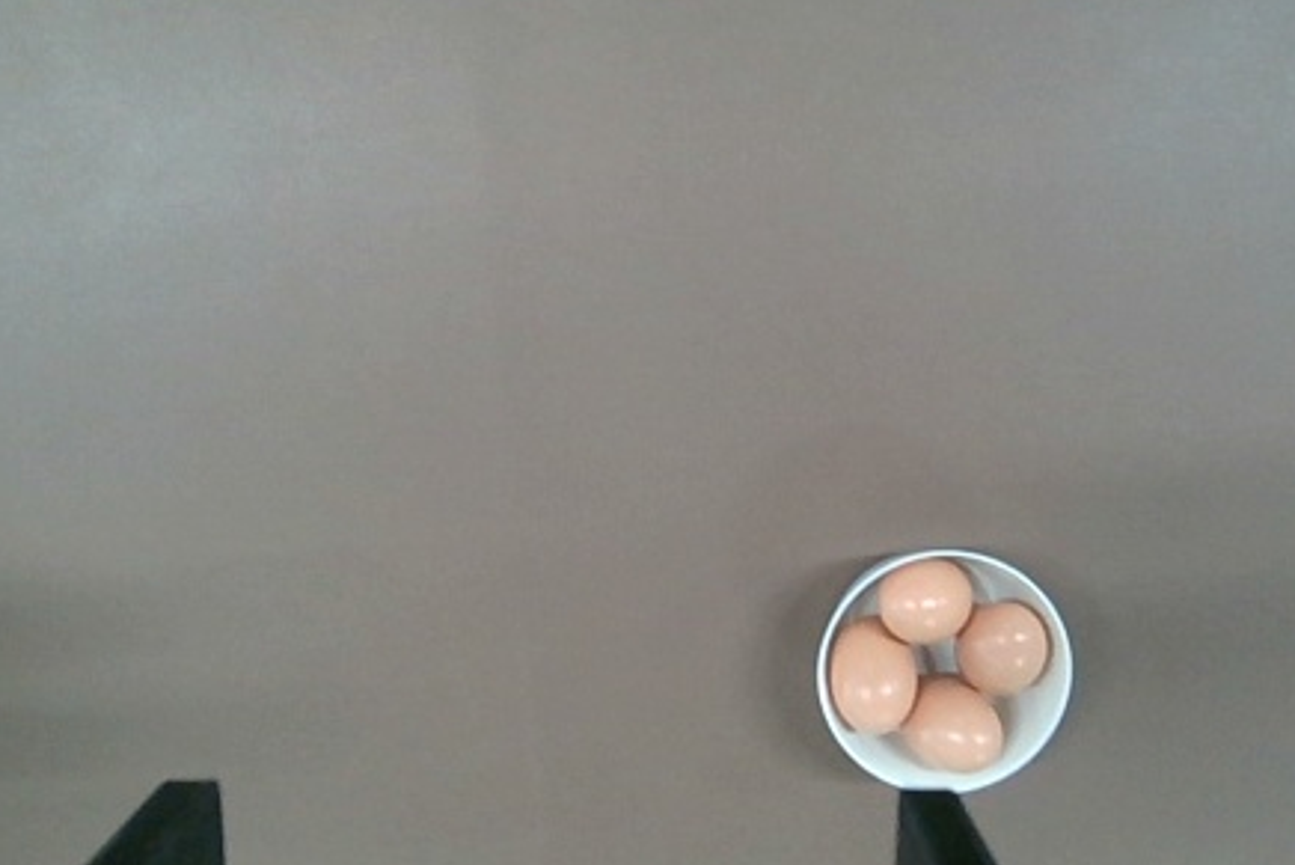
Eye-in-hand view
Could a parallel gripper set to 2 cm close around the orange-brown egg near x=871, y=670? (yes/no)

no

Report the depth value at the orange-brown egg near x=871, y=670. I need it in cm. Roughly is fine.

54 cm

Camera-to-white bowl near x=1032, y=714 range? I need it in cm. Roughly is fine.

54 cm

